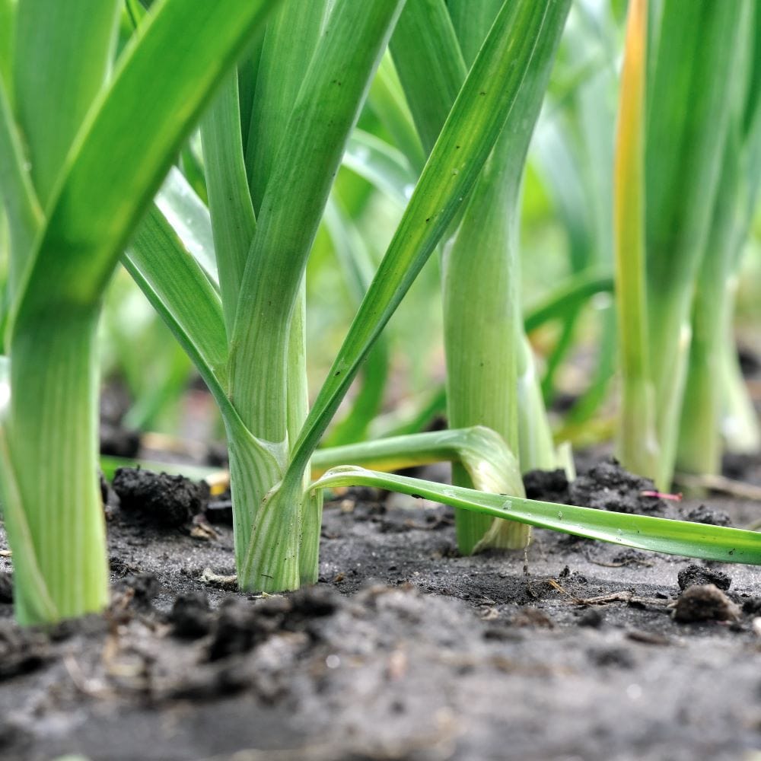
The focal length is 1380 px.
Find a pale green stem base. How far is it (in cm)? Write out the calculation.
Position in the image: (56, 469)
Edges: (52, 316), (61, 617)
Span in the image = √((61 − 52)² + (617 − 316)²) = 301 px
Physical span ≈ 8.9 cm
Distance = focal length × physical span ÷ span in the image = 1380 × 8.9 ÷ 301 = 40.8 cm
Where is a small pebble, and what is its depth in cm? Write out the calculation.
Position in the image: (705, 605)
Edges: (676, 604), (737, 606)
Span in the image = √((737 − 676)² + (606 − 604)²) = 61 px
Physical span ≈ 2.0 cm
Distance = focal length × physical span ÷ span in the image = 1380 × 2.0 ÷ 61 = 45.2 cm
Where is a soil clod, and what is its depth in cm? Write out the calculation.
Position in the image: (160, 495)
Edges: (113, 485), (202, 506)
Span in the image = √((202 − 113)² + (506 − 485)²) = 91 px
Physical span ≈ 3.8 cm
Distance = focal length × physical span ÷ span in the image = 1380 × 3.8 ÷ 91 = 57.6 cm
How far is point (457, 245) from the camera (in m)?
0.549
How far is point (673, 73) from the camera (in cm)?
63.6
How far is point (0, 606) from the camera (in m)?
0.448
